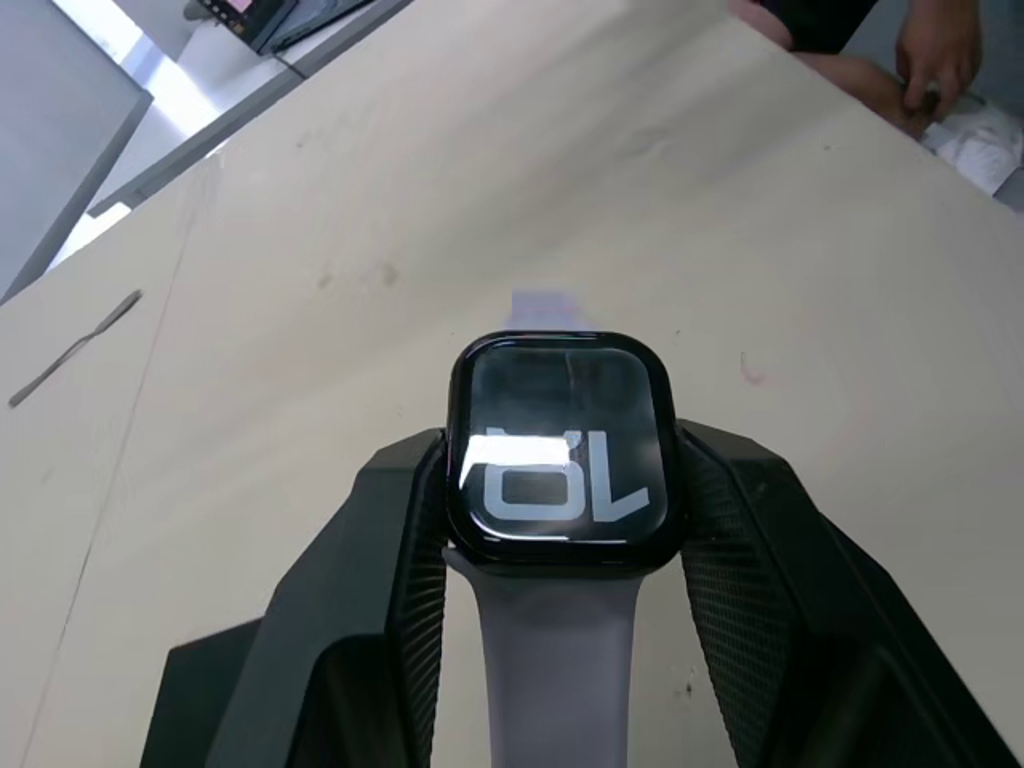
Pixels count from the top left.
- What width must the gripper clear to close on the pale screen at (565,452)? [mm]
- 27 millimeters
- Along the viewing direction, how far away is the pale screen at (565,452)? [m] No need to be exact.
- 0.09 meters
